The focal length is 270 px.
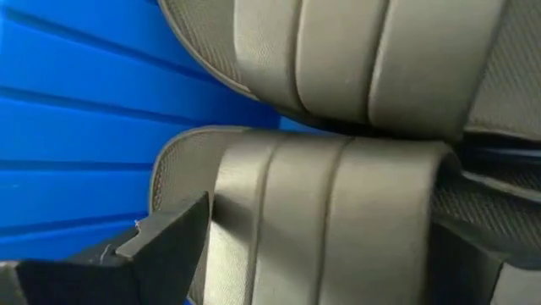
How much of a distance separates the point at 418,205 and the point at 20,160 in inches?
6.41

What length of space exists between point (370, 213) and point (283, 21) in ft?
0.225

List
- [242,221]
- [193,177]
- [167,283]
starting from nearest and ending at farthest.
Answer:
[167,283]
[242,221]
[193,177]

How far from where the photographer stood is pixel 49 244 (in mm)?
138

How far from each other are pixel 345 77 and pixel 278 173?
39 mm

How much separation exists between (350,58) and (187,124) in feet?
0.404

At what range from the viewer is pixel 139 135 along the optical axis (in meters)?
0.157

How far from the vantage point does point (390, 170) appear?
0.084m

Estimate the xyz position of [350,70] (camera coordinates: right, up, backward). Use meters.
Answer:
(0.024, 0.026, -0.086)

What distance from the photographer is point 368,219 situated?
84mm

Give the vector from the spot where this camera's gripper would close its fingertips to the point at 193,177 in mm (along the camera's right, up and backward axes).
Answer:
(-53, 7, -38)

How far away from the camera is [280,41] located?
9.4cm

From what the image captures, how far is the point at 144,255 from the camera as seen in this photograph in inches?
2.43

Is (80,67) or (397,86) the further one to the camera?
(80,67)

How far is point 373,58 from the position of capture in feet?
0.268

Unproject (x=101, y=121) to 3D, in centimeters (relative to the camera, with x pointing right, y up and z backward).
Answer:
(-8.9, 1.7, -14.2)

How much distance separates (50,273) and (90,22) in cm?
13.1

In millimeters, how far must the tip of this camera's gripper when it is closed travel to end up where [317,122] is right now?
34

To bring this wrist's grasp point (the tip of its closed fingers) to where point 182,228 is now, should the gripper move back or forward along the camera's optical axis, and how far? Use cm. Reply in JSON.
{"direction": "back", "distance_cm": 2.9}

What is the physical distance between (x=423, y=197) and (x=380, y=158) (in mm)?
17

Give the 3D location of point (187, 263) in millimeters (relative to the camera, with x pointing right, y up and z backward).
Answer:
(-27, -33, -85)

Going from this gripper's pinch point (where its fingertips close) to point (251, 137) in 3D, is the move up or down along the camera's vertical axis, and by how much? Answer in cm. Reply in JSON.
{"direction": "up", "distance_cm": 2.6}

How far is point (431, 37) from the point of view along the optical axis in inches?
2.91

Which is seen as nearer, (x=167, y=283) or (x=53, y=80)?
(x=167, y=283)

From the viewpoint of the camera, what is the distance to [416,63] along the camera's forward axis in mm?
78

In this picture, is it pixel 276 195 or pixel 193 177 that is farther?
pixel 193 177

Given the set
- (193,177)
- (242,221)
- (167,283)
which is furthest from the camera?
(193,177)
